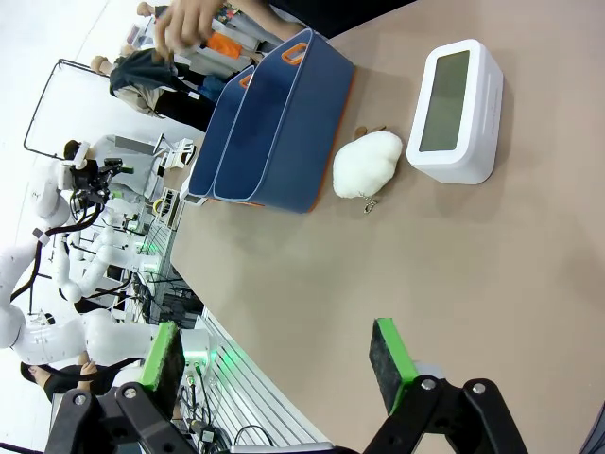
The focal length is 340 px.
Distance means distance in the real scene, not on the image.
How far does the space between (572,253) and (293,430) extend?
60.7 cm

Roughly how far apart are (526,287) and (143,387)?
259 mm

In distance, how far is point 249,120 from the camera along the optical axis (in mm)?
602

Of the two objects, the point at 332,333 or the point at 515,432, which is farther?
the point at 332,333

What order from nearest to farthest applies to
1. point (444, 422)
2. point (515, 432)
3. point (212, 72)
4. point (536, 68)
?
point (515, 432) → point (444, 422) → point (536, 68) → point (212, 72)

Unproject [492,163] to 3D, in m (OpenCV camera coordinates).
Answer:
(0.168, -0.063, 0.267)

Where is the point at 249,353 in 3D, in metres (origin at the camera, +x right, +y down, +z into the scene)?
(-0.090, 0.198, 0.541)

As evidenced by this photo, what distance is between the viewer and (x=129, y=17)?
271.8 cm

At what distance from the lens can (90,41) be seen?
2620 millimetres

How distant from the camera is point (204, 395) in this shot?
1006 mm

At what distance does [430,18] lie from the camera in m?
0.38

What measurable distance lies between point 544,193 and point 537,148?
4.2 centimetres

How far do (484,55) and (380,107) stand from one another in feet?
0.60

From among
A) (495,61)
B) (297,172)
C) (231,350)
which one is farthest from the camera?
(231,350)

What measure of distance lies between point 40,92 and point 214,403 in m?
3.48

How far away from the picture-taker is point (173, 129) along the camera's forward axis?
3334mm

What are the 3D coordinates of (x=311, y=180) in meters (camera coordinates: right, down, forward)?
(0.011, -0.075, 0.472)

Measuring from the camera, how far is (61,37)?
2449mm

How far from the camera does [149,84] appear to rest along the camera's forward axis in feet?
6.55

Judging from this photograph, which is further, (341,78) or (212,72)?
(212,72)

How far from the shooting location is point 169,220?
2025 mm

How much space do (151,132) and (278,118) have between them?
3.15 meters

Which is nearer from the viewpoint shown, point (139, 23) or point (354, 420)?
point (354, 420)
